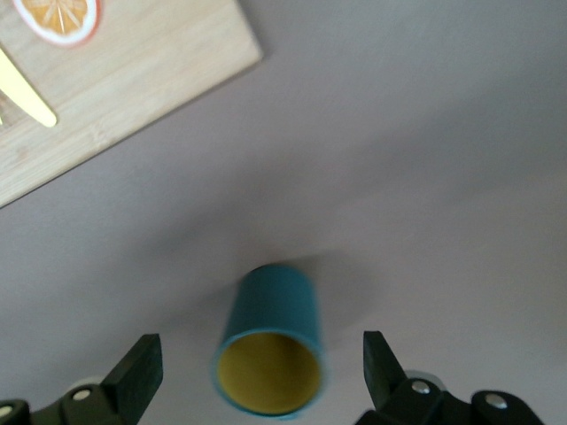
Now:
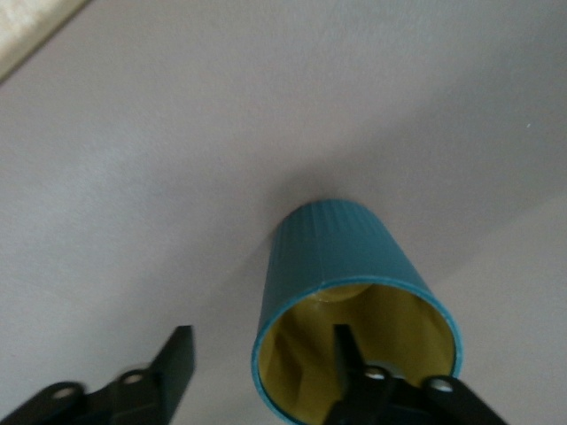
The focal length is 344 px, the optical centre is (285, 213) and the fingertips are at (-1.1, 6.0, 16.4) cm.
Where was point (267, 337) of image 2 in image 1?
[223, 352]
